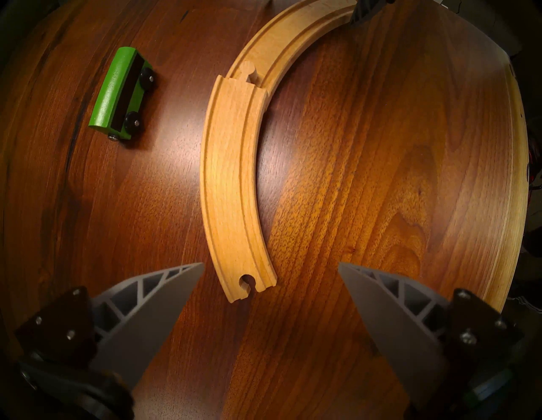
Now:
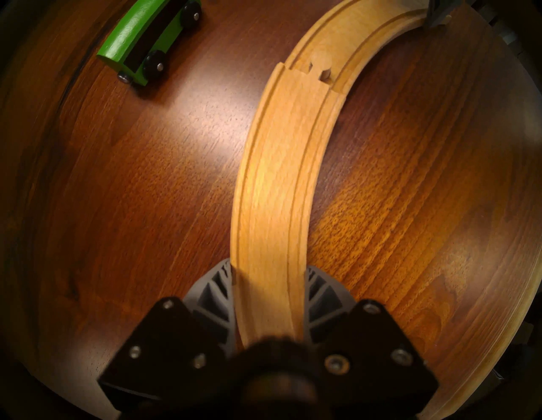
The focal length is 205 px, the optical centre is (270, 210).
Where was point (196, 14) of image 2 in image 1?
[150, 77]
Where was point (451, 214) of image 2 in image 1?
[387, 161]
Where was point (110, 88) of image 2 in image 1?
[104, 147]
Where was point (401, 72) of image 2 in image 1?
[311, 69]
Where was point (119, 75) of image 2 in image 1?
[109, 136]
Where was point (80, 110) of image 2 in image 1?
[84, 169]
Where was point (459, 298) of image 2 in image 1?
[426, 229]
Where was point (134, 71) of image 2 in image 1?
[119, 130]
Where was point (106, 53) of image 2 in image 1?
[96, 123]
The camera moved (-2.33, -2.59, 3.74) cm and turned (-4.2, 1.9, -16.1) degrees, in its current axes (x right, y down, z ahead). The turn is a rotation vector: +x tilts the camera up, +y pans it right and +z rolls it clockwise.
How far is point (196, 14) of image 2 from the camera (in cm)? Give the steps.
Same point in image 1: (150, 77)
Lens distortion: too large to triangulate
Depth ≈ 10.7 cm
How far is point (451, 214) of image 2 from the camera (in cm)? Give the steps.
Same point in image 1: (387, 161)
Lens distortion: too large to triangulate
Depth ≈ 12.2 cm
